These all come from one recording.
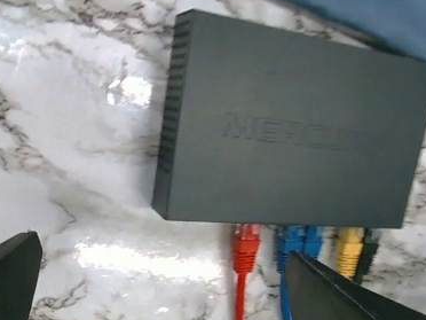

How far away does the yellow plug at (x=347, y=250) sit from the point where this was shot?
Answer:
approx. 28 cm
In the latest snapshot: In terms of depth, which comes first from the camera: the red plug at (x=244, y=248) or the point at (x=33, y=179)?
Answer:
the point at (x=33, y=179)
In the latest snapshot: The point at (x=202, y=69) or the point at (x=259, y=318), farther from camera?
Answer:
the point at (x=259, y=318)
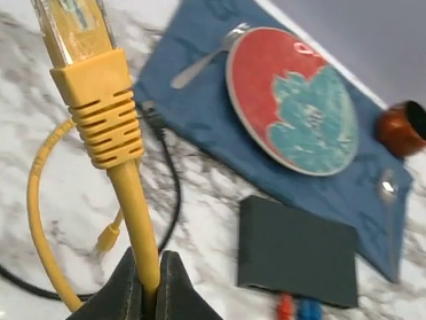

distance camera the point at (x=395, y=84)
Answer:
approx. 76 cm
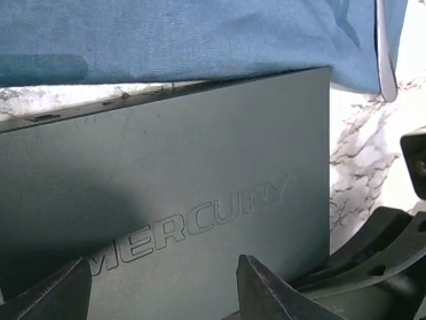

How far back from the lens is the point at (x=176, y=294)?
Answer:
approx. 17 cm
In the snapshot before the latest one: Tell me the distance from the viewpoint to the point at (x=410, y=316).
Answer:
approx. 60 cm
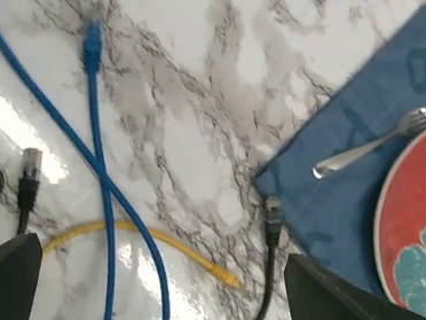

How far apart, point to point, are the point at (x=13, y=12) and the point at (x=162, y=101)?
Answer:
approx. 12 cm
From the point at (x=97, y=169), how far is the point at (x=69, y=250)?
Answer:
approx. 6 cm
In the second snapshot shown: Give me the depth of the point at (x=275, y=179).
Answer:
approx. 54 cm
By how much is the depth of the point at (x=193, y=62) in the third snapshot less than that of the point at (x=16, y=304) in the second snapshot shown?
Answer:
17 cm
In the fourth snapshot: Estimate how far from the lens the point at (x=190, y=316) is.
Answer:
approx. 37 cm
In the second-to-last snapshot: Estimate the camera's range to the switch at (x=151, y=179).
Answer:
approx. 16 cm
